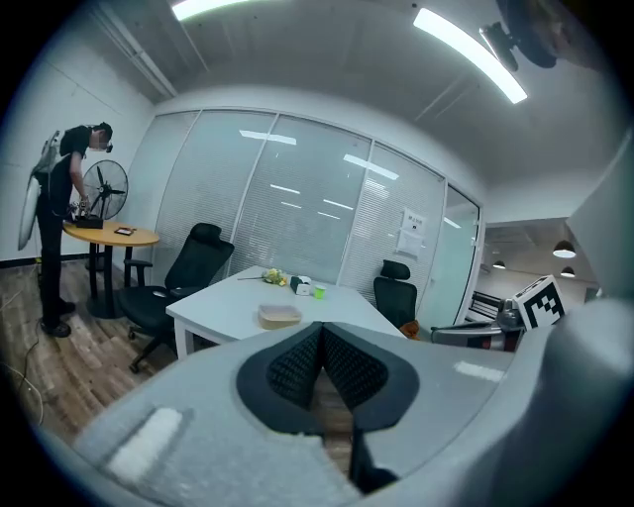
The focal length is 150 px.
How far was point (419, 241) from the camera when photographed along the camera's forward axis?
59.02 inches

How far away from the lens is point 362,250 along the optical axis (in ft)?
4.689

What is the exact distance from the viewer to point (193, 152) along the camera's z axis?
1.199m

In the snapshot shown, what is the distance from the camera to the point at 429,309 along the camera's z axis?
63.01 inches

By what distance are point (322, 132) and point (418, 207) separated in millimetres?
1338

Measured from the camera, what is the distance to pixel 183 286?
918 millimetres

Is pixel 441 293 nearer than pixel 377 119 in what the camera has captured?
No

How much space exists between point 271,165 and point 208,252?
982mm

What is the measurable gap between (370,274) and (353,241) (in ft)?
1.280

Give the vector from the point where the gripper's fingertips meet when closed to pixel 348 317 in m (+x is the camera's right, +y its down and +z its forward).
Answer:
(0.147, 0.299, 0.635)

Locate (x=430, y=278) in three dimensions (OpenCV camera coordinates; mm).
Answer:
(1331, 334, 1532)

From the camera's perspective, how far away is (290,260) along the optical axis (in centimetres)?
136.9

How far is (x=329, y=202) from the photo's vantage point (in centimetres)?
137.7

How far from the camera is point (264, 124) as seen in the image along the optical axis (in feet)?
4.182

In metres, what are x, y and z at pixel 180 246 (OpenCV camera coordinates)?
(-1.447, -0.050, 1.242)

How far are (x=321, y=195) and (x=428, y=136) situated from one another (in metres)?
1.818

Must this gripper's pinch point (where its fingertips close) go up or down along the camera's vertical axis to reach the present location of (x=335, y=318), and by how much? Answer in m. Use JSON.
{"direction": "down", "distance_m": 0.282}

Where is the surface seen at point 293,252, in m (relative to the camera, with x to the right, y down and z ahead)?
(-0.232, 0.010, 1.367)

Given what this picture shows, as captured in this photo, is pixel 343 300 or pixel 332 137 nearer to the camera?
pixel 343 300

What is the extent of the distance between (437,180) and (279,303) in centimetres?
218.7

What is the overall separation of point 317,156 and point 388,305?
1.548 m

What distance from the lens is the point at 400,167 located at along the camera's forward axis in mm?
1438

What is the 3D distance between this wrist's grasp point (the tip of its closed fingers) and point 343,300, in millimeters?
953

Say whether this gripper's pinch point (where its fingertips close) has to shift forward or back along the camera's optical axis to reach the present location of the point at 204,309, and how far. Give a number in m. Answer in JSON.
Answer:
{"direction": "forward", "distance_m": 0.328}

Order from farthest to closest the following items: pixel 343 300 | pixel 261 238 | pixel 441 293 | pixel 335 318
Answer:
1. pixel 441 293
2. pixel 261 238
3. pixel 343 300
4. pixel 335 318

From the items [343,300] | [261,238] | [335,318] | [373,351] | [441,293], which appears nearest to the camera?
[373,351]
